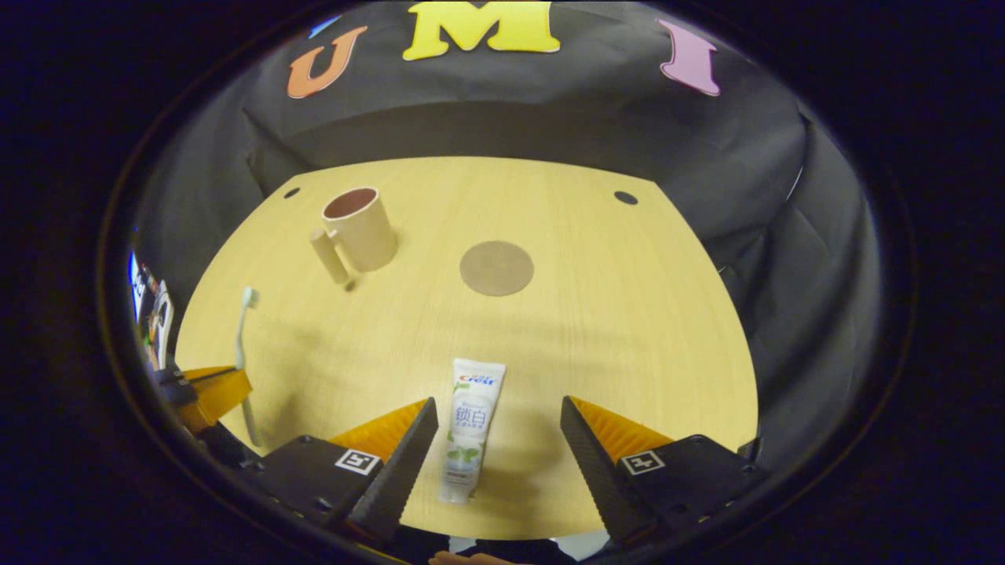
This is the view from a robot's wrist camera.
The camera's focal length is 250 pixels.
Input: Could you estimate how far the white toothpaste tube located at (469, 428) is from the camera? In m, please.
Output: Roughly 0.168 meters.
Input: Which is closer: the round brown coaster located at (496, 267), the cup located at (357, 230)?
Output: I'd say the cup.
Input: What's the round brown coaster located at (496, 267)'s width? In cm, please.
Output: It's about 9.3 centimeters across.
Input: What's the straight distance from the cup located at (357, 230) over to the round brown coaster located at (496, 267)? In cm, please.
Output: Approximately 17.7 centimeters.
